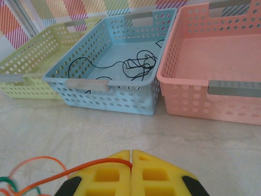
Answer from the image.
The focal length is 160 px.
Query: Tell me the distance between the yellow-green basket at [24, 61] and the blue basket at [88, 83]. [millimeters]
Result: 342 mm
Query: Tell me the distance from the viewpoint to the blue basket at [88, 83]. [millimeters]
Result: 242 mm
Query: Does point [62, 38] lie beyond 900 mm of the camera?
Result: no
Query: How far is the yellow-green basket at [24, 61] from me, looking through this camera? [millimeters]
Result: 466 mm
Query: Judging from the image, how far is point [242, 183] from point [253, 160]? [millimeters]
Result: 34 mm
Query: How far is point [163, 139] from me, looking through this camera? [millimeters]
Result: 242 mm
